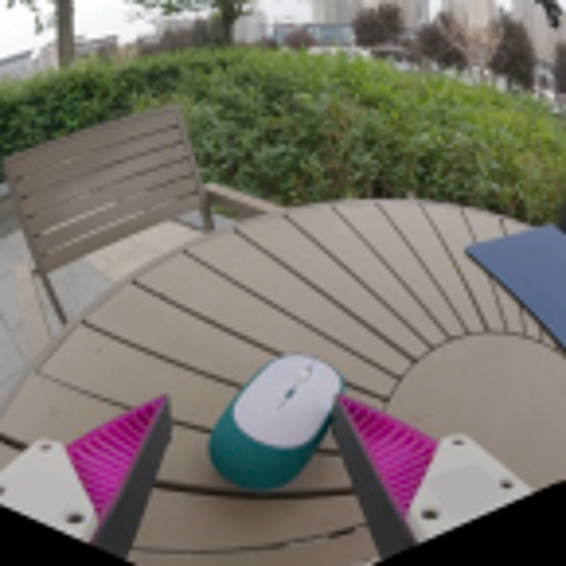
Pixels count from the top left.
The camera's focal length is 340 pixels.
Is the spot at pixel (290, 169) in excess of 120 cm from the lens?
Yes.
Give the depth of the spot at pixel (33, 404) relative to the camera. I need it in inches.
The camera is 7.8 in from the spot at pixel (33, 404).
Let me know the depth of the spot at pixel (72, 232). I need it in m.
Approximately 0.644 m.
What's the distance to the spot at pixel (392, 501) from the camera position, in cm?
7.6 cm or so.
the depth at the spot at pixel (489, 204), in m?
The depth is 1.282 m.
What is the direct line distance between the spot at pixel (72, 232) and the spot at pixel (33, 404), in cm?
Looks like 56.2 cm.
